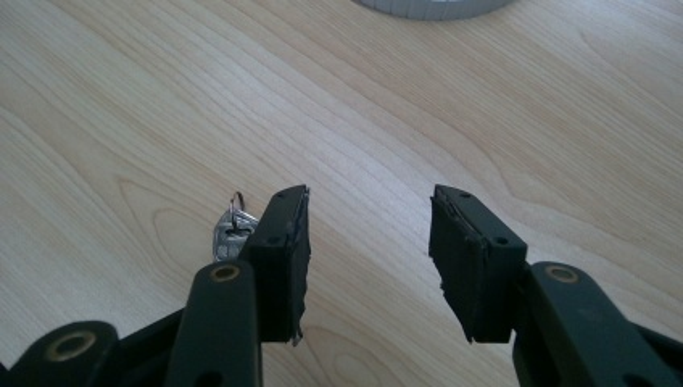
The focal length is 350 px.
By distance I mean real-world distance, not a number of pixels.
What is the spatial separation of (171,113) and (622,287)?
0.256 m

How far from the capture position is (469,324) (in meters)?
0.077

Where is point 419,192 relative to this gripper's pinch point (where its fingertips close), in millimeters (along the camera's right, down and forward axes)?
(33, -7, 74)

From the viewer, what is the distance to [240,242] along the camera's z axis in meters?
0.179

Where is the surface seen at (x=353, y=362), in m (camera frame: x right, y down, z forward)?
(0.006, 0.081, 0.167)

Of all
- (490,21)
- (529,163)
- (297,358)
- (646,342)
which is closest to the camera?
(646,342)

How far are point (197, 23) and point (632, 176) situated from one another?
263 mm

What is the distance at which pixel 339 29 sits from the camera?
0.210 meters

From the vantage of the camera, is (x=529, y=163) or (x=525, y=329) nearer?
(x=525, y=329)

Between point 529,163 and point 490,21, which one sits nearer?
point 529,163

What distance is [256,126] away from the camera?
19.6 centimetres

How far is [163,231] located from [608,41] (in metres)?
0.275

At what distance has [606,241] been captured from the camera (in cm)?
17.9

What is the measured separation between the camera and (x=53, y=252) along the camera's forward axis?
182 millimetres

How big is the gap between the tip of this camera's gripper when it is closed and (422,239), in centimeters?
7.8

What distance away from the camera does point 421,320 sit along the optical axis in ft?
0.562

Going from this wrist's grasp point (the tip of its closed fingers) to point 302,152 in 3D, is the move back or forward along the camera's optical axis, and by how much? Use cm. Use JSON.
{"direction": "forward", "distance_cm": 8.0}

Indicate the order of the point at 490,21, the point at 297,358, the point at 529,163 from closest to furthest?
1. the point at 297,358
2. the point at 529,163
3. the point at 490,21

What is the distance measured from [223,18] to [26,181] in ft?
0.473

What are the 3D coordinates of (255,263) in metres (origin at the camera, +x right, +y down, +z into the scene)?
(-0.018, 0.015, 0.074)

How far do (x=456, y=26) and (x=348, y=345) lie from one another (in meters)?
0.190

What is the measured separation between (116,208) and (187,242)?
4.4 centimetres

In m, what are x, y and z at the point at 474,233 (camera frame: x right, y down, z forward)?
(0.030, 0.009, 0.078)

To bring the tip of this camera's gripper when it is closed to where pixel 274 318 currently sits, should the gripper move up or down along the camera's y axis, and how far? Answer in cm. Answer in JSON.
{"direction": "down", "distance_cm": 2.1}

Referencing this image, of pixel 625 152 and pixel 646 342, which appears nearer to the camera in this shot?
pixel 646 342

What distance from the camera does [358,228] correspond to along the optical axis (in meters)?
0.182

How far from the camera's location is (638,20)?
208 millimetres
